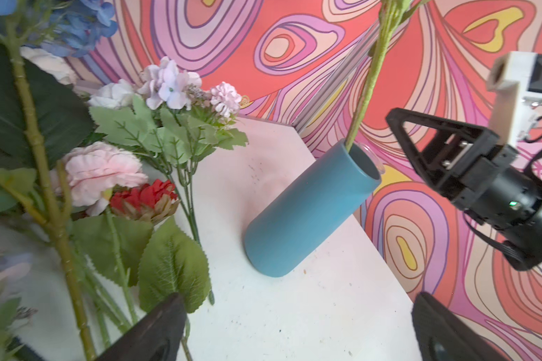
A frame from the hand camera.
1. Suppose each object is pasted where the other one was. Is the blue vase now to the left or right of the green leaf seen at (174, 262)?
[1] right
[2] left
[2] left
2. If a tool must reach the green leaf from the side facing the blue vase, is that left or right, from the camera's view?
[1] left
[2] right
[2] right
